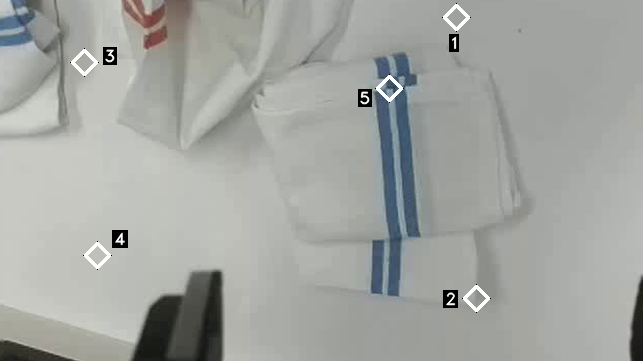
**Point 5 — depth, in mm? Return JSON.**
{"answer_mm": 571}

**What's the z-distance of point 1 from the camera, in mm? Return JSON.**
{"answer_mm": 575}

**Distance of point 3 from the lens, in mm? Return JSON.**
{"answer_mm": 625}

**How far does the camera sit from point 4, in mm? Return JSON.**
{"answer_mm": 704}

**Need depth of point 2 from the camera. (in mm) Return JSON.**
{"answer_mm": 683}

